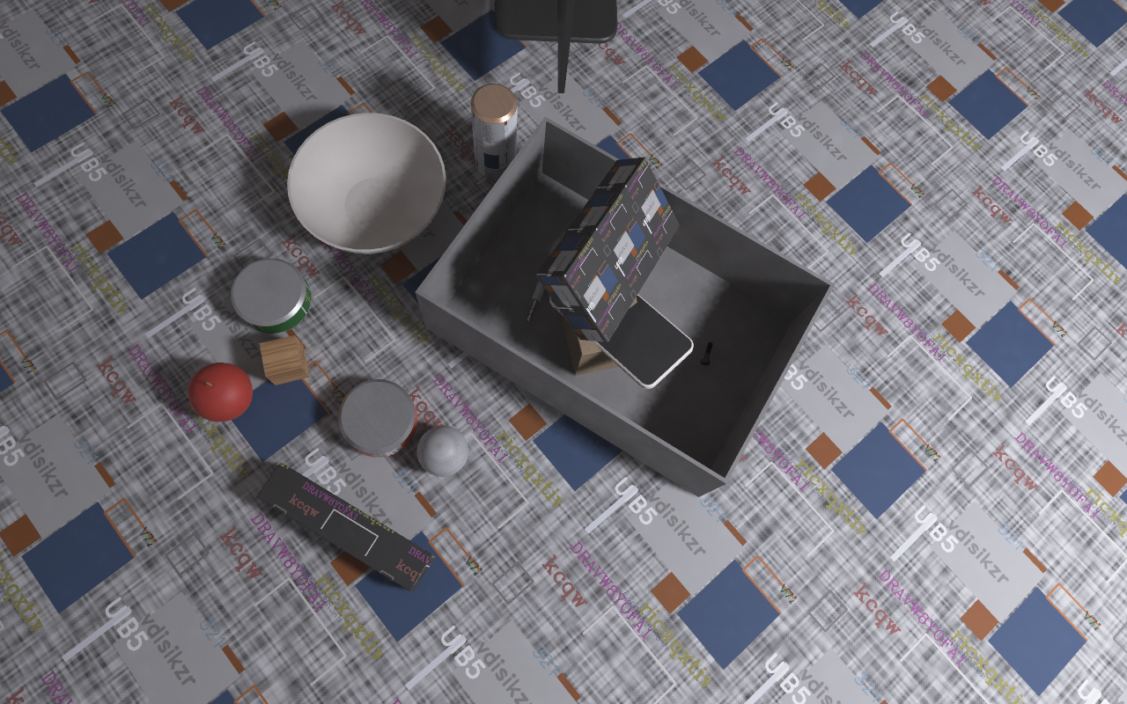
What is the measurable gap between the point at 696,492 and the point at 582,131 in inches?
19.43

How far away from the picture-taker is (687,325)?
961 mm

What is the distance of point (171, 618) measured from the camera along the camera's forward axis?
2.708 feet

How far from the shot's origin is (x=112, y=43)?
40.28 inches

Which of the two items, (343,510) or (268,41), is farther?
(268,41)

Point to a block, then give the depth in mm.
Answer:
(284, 360), 875 mm

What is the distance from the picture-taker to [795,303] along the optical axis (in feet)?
3.066

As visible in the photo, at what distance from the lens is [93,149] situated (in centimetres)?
97.7

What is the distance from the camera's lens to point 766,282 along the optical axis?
0.932 metres

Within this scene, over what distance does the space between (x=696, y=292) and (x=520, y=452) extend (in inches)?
11.70

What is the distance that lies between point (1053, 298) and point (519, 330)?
2.282 feet

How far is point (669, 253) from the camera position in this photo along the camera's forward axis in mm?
987

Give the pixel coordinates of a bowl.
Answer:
[366, 183]

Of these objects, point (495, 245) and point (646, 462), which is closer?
point (646, 462)

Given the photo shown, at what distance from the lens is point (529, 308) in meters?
0.953

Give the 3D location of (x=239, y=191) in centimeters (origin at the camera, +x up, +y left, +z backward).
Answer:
(20.1, 40.7, -97.4)

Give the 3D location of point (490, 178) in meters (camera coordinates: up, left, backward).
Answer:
(0.223, 0.093, -0.997)

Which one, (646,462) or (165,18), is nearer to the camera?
(646,462)

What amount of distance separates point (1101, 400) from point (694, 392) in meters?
0.517
